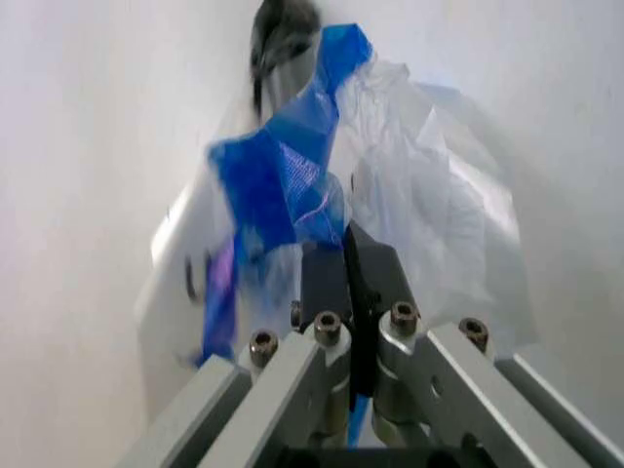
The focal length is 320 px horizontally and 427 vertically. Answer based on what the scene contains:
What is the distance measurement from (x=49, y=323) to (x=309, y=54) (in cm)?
52.0

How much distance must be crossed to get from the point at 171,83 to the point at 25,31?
0.802 ft

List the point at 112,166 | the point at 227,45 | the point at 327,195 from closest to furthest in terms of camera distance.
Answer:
1. the point at 327,195
2. the point at 227,45
3. the point at 112,166

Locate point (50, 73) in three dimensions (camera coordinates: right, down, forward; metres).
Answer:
(-0.351, -0.166, 0.423)

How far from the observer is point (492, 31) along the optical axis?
10.17 inches

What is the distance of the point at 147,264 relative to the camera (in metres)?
0.416

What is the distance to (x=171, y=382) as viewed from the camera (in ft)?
1.413

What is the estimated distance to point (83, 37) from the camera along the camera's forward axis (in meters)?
0.397

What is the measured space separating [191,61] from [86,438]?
0.481 metres

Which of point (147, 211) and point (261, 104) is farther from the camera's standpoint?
point (147, 211)

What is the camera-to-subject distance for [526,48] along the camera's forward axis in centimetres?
25.3

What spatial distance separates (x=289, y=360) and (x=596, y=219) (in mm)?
297

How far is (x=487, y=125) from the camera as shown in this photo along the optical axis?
268 millimetres

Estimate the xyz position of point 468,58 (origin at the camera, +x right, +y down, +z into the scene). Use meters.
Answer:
(0.134, -0.114, 0.267)

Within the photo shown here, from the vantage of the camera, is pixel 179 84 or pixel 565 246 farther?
pixel 179 84

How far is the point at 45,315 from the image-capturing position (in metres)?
0.499

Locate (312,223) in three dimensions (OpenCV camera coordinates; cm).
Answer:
(0.1, -0.4, 12.5)

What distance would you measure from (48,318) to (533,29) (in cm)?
67.9

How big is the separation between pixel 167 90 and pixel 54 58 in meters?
0.187

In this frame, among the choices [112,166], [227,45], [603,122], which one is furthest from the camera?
[112,166]

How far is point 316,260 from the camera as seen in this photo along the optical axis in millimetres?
117

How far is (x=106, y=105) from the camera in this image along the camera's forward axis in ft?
1.314
